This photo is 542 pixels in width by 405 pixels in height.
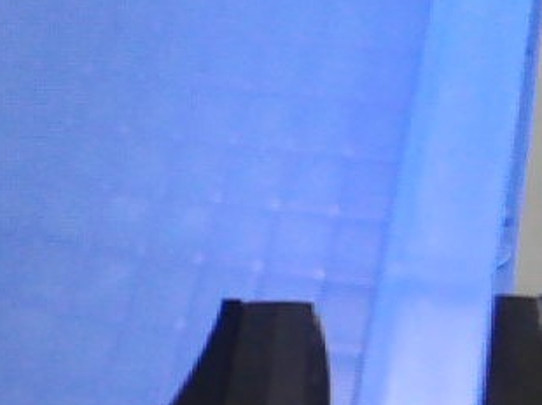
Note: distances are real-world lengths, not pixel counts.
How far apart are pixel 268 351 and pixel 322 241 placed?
21.8 cm

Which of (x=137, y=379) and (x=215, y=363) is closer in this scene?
(x=215, y=363)

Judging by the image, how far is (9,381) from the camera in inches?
11.20

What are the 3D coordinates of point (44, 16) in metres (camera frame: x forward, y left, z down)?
(0.333, 0.085, -0.071)

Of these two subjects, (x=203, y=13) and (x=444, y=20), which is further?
(x=203, y=13)

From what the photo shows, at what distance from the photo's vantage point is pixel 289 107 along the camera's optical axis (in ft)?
0.992

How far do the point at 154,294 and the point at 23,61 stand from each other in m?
0.106

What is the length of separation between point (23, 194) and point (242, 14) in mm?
99

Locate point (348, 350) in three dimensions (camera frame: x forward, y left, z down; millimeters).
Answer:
(369, -33, 62)

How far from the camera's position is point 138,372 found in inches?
10.93

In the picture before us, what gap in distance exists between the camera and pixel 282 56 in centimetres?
31.1

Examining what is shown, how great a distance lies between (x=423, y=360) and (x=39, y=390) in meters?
0.193

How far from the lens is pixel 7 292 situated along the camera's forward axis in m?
0.296

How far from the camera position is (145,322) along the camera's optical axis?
28.3cm

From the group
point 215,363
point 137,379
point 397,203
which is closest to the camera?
point 215,363

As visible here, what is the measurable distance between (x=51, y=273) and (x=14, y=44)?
0.093m

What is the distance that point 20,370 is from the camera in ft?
0.937

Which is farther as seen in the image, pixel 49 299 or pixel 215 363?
pixel 49 299

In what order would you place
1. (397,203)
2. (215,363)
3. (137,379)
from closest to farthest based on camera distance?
(215,363) < (397,203) < (137,379)

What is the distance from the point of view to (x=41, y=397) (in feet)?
0.913

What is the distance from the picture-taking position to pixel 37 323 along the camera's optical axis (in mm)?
289

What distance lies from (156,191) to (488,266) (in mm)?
196

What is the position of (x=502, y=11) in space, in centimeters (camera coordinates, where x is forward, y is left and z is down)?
(12.6, -3.5, -2.9)
